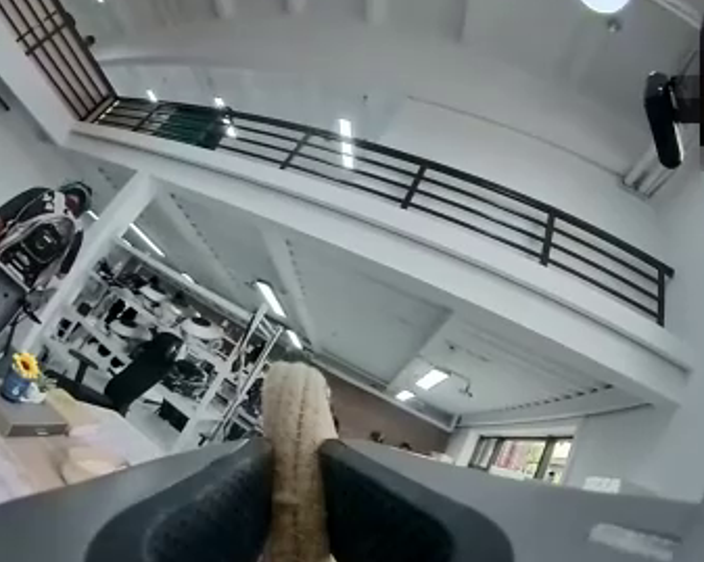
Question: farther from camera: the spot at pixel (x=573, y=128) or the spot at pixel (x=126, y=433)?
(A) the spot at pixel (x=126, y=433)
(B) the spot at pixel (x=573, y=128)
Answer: B

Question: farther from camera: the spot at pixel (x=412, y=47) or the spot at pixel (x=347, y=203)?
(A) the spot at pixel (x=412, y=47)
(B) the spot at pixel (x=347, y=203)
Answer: A

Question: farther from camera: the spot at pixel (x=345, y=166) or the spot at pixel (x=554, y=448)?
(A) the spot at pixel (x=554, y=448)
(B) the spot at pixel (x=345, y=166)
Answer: A

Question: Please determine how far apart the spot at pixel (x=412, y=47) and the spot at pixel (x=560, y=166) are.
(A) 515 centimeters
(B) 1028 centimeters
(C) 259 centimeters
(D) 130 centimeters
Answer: C

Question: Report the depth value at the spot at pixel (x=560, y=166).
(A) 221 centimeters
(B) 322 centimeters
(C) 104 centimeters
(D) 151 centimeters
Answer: B

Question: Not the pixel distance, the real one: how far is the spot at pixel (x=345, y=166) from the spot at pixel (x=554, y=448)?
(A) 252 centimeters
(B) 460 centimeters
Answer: B

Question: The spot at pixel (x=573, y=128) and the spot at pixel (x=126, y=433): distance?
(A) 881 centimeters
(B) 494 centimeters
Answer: B

